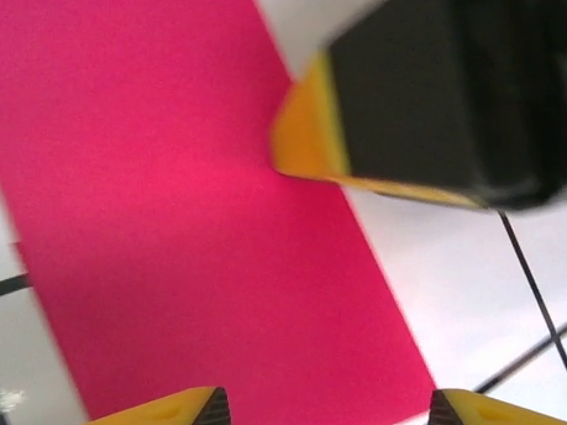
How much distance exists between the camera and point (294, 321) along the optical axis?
0.165m

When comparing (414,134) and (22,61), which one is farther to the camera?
(22,61)

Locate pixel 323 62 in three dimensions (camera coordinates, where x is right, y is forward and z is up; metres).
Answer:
(0.011, 0.132, 0.040)

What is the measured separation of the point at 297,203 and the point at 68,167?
0.244 feet

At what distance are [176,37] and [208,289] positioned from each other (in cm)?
8.9

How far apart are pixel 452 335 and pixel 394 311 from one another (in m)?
0.030

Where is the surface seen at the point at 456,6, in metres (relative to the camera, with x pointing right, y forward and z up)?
(0.042, 0.116, 0.050)

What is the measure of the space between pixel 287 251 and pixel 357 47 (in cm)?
7.4

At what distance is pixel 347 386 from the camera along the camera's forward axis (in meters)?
0.165

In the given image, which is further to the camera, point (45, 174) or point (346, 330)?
point (346, 330)

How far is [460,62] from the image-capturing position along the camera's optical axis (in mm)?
111

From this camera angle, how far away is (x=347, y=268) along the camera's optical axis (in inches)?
6.95

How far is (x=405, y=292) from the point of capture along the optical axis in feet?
0.607

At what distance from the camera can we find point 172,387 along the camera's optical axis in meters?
0.146

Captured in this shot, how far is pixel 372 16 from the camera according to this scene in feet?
0.407

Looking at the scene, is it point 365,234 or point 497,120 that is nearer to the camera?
point 497,120

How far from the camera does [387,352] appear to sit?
0.569ft
